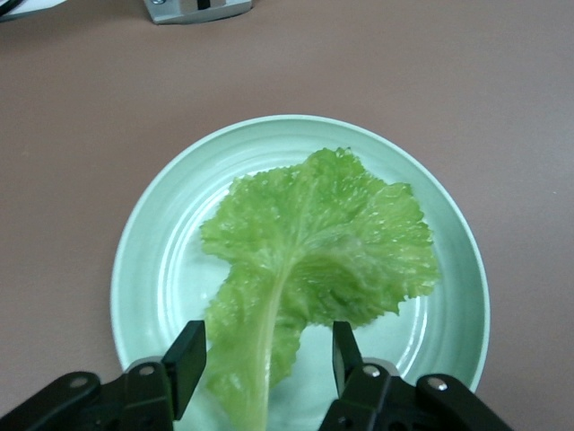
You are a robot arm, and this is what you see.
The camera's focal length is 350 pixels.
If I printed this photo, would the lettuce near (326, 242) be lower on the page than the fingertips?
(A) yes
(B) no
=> B
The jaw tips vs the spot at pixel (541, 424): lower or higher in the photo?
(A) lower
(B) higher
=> B
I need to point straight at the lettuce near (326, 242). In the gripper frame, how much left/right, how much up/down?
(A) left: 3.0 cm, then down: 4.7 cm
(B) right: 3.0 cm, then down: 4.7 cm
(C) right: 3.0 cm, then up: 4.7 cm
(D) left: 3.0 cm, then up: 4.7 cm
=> C
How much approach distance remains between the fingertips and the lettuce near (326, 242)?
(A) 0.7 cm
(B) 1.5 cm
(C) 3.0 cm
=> C
